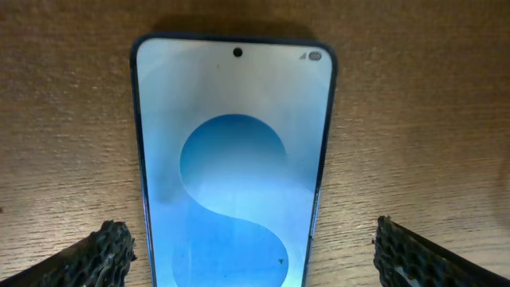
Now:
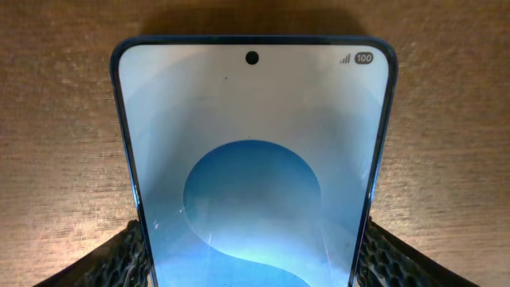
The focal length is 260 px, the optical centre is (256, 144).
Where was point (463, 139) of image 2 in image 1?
[410, 116]
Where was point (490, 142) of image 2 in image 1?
[427, 118]
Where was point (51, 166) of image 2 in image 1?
[92, 144]
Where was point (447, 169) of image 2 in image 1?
[401, 139]
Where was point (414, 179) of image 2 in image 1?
[379, 147]
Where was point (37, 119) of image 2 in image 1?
[85, 103]
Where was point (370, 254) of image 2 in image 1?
on the gripper
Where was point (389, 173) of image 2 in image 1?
[361, 143]
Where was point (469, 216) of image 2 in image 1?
[418, 175]
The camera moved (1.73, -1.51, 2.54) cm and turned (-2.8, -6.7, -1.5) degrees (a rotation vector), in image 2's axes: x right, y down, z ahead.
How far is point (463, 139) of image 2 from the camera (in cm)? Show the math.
In image 1: (410, 116)
Lens distortion: small
Corrected for the turn = (410, 116) rotated by (2.8, 6.7, 1.5) degrees = (456, 105)
Shift in y = 105 − 139 = -34 px
Pixels from centre = 105 − 144 = -39 px
Depth = (focal length × move down − pixels from centre × move ahead) ÷ shift = (260 × (-1.51) − (-39) × 2.54) ÷ (-34) = (-392.6 − (-99.06)) ÷ (-34) = -293.54 ÷ (-34) = 8.6 cm
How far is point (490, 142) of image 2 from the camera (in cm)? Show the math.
In image 1: (427, 118)
Lens distortion: small
Corrected for the turn = (427, 118) rotated by (2.8, 6.7, 1.5) degrees = (477, 107)
Shift in y = 107 − 142 = -35 px
Pixels from centre = 107 − 144 = -37 px
Depth = (focal length × move down − pixels from centre × move ahead) ÷ shift = (260 × (-1.51) − (-37) × 2.54) ÷ (-35) = (-392.6 − (-93.98)) ÷ (-35) = -298.62 ÷ (-35) = 8.5 cm
